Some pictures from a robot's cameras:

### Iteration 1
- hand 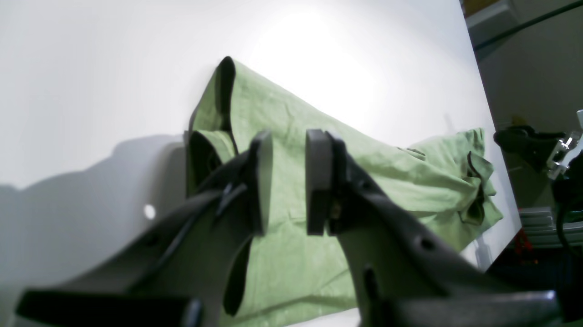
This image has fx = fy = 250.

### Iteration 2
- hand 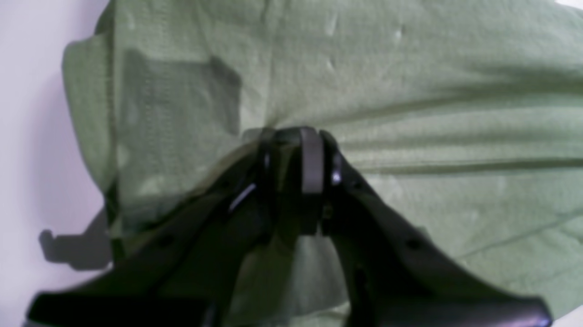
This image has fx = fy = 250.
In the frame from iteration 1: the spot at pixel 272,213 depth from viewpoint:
203 mm

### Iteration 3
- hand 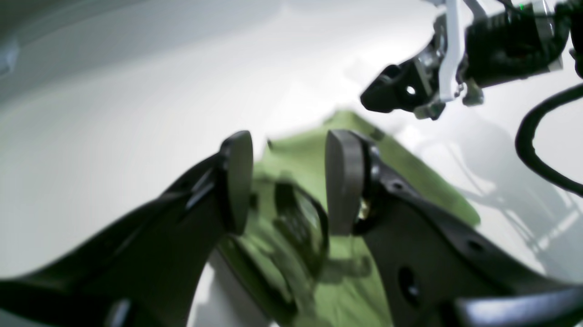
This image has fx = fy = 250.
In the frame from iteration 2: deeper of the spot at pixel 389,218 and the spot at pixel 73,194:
the spot at pixel 73,194
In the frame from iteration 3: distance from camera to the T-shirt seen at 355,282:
255 mm
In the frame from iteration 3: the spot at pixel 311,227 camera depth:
276 mm
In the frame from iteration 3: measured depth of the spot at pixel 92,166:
322 mm
